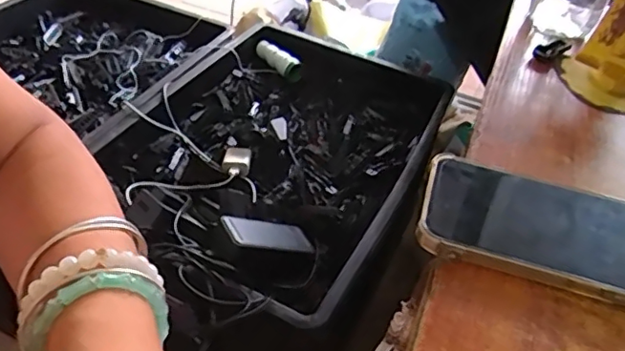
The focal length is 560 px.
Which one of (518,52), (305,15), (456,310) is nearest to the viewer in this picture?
(456,310)

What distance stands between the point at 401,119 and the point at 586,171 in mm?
655

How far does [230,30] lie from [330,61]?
20.2 centimetres

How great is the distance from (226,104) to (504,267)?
0.74 metres

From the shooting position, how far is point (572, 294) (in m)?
0.31

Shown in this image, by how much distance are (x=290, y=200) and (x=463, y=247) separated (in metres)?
0.51

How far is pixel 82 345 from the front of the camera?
189 millimetres

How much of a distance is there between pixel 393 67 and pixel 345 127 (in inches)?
7.30

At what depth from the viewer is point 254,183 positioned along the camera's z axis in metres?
0.84

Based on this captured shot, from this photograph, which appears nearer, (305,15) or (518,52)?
(518,52)

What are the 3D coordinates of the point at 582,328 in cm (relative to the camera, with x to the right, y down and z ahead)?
(14.3, 8.1, 29.5)

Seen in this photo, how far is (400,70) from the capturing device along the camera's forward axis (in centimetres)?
106.4

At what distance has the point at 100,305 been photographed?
8.26 inches

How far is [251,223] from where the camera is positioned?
69.4 cm

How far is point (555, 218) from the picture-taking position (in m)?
0.33

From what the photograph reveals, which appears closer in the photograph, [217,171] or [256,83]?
[217,171]

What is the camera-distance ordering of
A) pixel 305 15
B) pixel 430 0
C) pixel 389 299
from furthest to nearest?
pixel 305 15
pixel 430 0
pixel 389 299

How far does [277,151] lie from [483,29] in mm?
430

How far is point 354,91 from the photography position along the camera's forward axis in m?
1.08

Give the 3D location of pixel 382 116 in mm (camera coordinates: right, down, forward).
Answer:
(127, -107, 1012)

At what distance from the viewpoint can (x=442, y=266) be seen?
31.0 cm

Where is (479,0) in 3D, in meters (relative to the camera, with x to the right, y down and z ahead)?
(0.286, -0.300, 0.956)

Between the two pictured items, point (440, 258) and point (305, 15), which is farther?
point (305, 15)
